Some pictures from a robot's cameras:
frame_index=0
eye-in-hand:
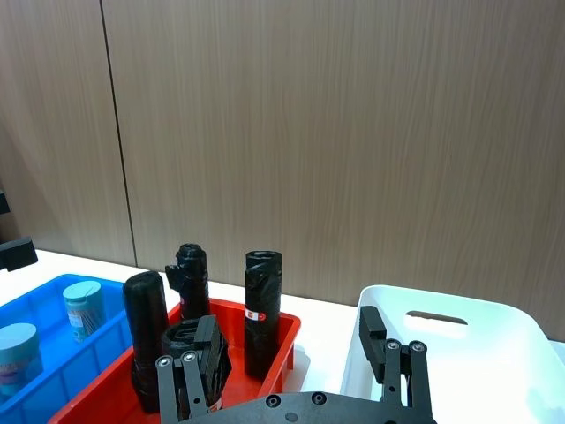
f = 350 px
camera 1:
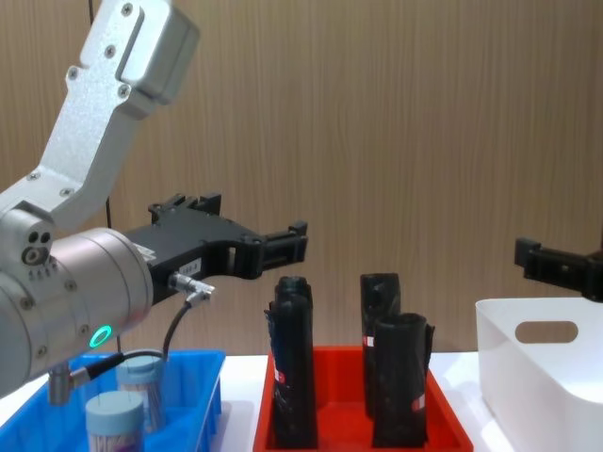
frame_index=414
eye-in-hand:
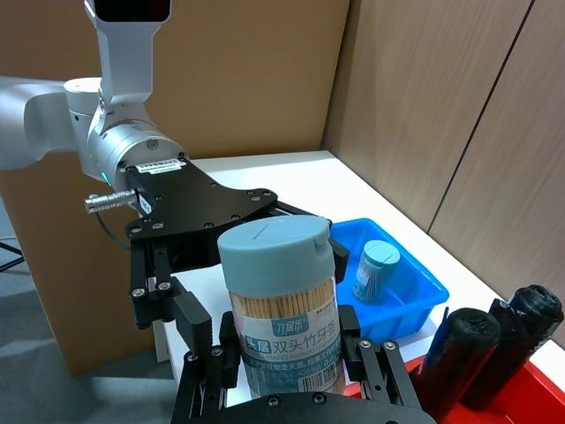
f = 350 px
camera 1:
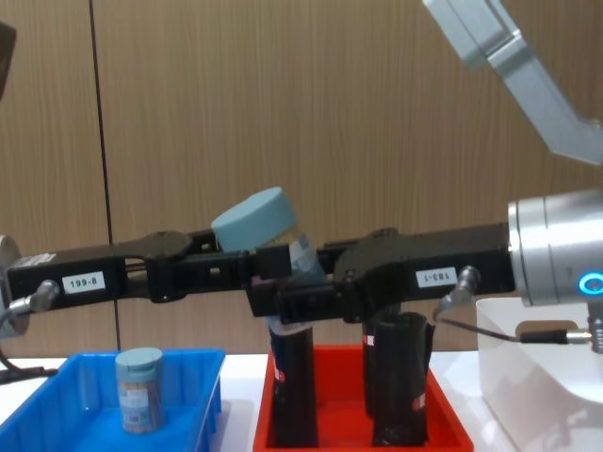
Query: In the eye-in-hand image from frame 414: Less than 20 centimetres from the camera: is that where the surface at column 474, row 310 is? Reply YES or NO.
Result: NO
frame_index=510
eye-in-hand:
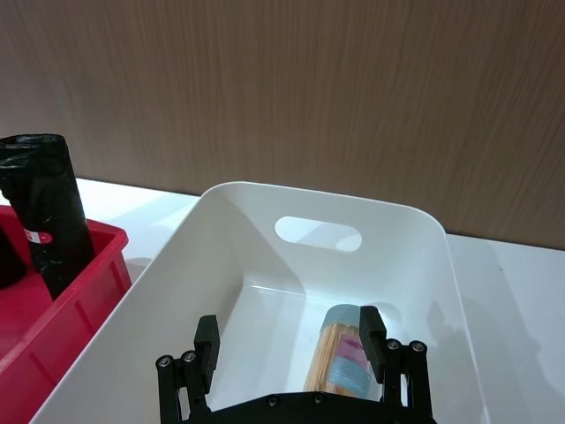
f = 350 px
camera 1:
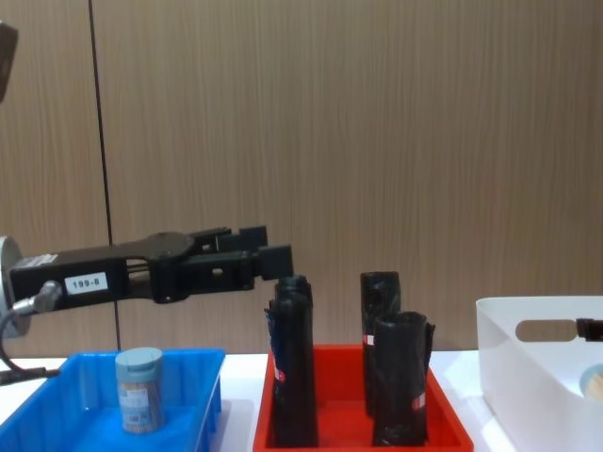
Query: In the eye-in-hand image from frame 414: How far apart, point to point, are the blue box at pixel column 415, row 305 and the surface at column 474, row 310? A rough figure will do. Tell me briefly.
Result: Looks like 13 centimetres.
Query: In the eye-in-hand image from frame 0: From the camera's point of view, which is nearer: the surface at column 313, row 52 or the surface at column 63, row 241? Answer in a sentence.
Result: The surface at column 313, row 52 is closer.
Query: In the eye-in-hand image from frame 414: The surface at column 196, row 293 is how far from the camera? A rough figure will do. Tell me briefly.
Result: Roughly 47 centimetres.
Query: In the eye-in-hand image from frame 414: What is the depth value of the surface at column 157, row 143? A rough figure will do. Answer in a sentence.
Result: It's about 24 centimetres away.
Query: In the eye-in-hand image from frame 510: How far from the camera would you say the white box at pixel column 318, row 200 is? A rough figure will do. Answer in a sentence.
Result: That's 30 centimetres.
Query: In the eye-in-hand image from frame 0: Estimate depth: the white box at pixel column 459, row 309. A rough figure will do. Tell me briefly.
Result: Close to 44 centimetres.
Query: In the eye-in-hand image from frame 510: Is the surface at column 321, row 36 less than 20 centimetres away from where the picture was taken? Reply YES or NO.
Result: NO
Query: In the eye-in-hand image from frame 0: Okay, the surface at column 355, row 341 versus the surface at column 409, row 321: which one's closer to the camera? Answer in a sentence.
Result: The surface at column 355, row 341 is the nearer one.
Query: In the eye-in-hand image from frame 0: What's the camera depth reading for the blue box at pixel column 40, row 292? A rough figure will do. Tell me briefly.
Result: 52 centimetres, roughly.
